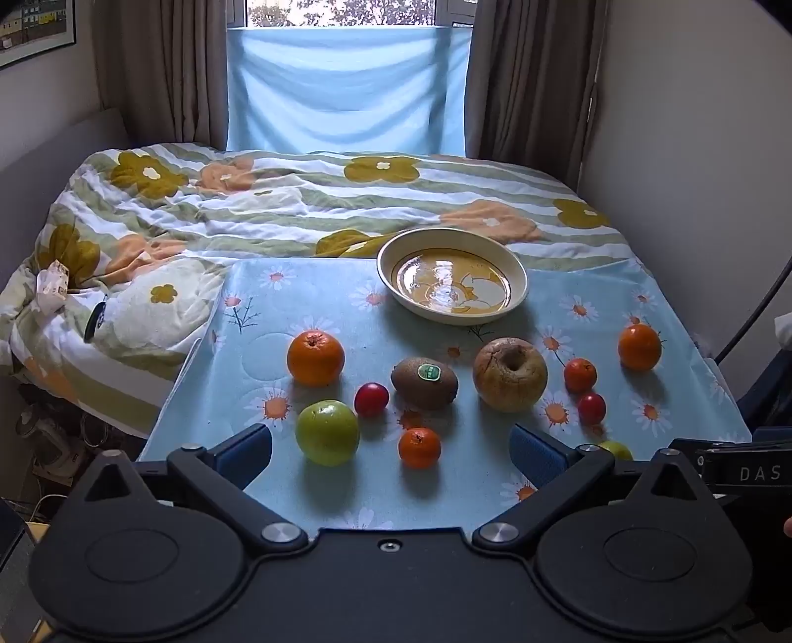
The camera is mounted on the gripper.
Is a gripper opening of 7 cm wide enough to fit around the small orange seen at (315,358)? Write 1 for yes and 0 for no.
1
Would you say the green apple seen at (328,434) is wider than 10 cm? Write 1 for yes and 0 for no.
0
